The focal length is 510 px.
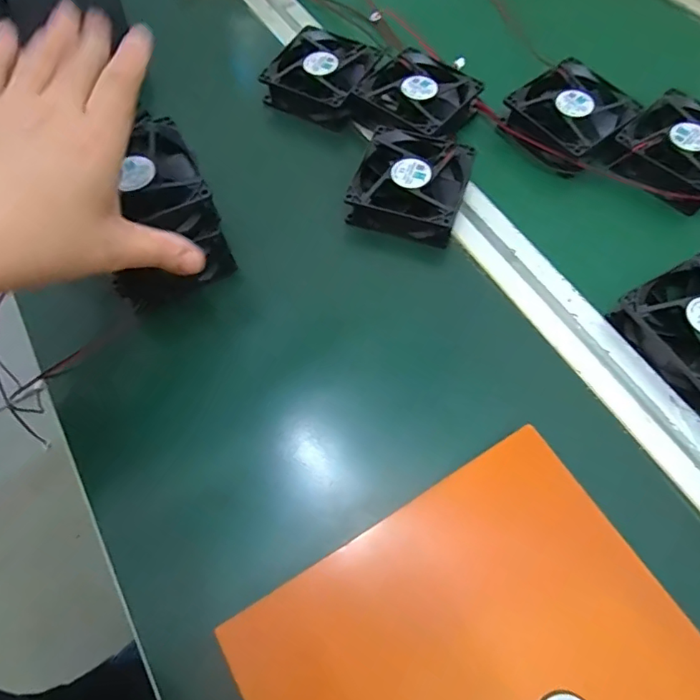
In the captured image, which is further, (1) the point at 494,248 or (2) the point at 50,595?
(2) the point at 50,595

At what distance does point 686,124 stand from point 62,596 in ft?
3.338

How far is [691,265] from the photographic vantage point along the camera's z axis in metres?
0.343

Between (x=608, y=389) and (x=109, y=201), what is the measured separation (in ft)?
1.019

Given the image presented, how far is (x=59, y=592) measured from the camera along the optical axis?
0.828m

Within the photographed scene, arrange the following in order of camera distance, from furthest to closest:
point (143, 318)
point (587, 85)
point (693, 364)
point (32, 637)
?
point (32, 637)
point (587, 85)
point (143, 318)
point (693, 364)

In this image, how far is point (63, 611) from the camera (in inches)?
32.08

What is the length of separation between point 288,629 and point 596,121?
0.420 meters

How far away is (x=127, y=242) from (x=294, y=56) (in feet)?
0.884

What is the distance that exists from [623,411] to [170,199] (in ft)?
1.006

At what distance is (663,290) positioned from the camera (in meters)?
0.356

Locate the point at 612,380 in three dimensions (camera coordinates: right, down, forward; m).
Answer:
(0.168, 0.019, 0.327)

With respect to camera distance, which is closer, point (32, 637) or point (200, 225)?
point (200, 225)

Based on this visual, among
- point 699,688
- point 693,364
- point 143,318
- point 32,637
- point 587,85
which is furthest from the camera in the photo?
point 32,637

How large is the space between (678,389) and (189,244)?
0.313 meters

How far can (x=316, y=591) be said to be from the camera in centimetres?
25.9

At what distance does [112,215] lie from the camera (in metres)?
0.265

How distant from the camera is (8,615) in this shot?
32.63 inches

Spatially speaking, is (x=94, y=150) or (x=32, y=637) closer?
(x=94, y=150)

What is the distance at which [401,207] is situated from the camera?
0.370 m

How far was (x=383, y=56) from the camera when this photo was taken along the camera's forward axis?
438 mm

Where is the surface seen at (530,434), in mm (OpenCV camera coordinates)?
(102, 48, 289)

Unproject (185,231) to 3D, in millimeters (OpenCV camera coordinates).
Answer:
(-104, -75, 321)
